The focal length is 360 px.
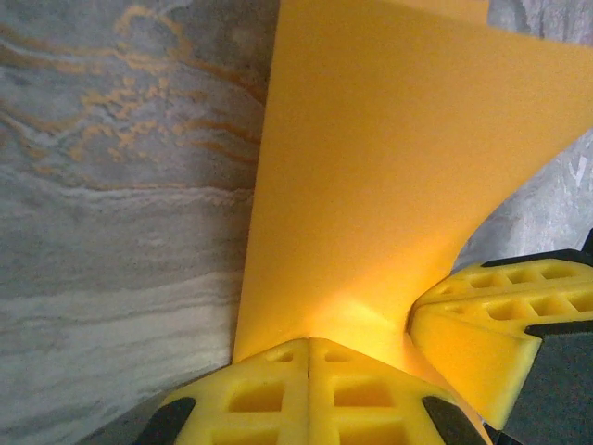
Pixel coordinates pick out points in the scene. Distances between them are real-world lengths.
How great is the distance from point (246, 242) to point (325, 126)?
0.089 feet

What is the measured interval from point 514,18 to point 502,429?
133 millimetres

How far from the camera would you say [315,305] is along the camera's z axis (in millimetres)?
90

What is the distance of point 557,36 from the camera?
15.2 centimetres

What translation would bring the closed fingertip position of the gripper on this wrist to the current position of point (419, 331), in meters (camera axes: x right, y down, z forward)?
(0.041, 0.003, 0.035)

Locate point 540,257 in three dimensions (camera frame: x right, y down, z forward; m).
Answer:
(0.093, 0.013, 0.140)

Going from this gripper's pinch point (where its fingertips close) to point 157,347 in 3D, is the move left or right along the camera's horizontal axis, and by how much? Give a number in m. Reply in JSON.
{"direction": "left", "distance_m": 0.027}

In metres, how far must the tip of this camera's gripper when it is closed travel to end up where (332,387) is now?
0.026

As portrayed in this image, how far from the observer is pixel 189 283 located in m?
0.064

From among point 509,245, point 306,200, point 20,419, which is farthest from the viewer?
point 509,245

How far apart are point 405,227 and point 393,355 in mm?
53

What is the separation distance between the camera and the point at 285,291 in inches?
3.16

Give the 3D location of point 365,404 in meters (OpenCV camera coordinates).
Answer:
(0.013, 0.036, 0.072)

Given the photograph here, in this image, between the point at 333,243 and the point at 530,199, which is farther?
the point at 530,199

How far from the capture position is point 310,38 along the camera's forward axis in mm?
62

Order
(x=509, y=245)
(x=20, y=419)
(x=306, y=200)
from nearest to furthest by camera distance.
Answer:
(x=20, y=419) < (x=306, y=200) < (x=509, y=245)

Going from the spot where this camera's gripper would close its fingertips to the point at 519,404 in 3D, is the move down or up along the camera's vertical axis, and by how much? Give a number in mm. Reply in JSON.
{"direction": "down", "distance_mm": 19}

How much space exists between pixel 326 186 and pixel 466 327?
0.072 m

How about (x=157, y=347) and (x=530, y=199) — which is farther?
(x=530, y=199)

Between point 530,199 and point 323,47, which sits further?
point 530,199

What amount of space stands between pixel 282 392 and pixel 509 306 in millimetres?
88

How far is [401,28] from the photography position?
0.241 feet

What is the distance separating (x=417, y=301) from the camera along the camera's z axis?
0.131m

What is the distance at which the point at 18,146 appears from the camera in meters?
0.042

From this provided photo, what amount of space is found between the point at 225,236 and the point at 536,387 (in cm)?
10.2

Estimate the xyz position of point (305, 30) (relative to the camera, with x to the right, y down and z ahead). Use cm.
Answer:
(0.1, -3.3, 6.1)

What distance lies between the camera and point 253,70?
0.060 metres
